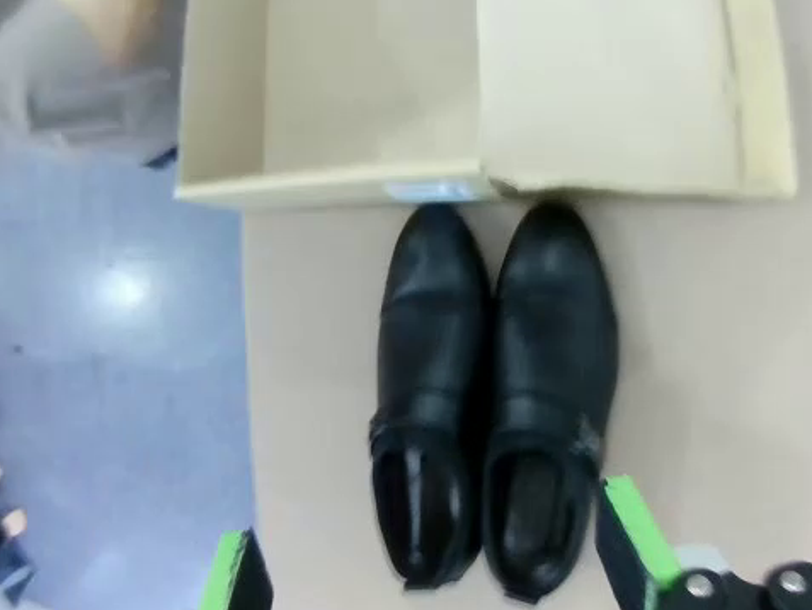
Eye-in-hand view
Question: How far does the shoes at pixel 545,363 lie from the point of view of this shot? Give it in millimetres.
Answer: Maybe 385 mm.

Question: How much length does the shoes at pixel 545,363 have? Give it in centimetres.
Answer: Around 27.3 cm, longest side.

